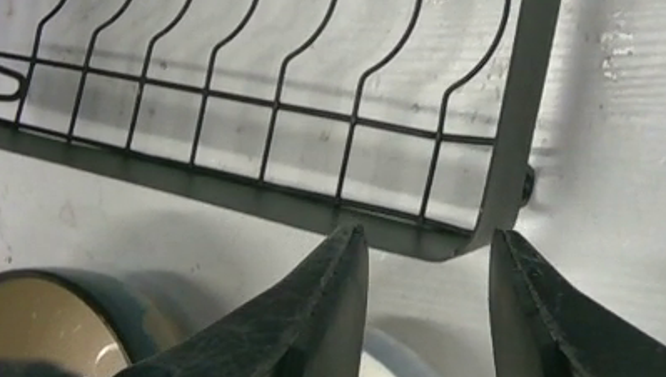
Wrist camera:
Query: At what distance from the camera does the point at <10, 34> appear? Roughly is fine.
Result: About 41cm
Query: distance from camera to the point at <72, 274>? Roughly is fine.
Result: About 31cm
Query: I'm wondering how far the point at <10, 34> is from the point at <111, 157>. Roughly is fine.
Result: About 10cm
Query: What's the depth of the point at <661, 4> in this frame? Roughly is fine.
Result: About 24cm
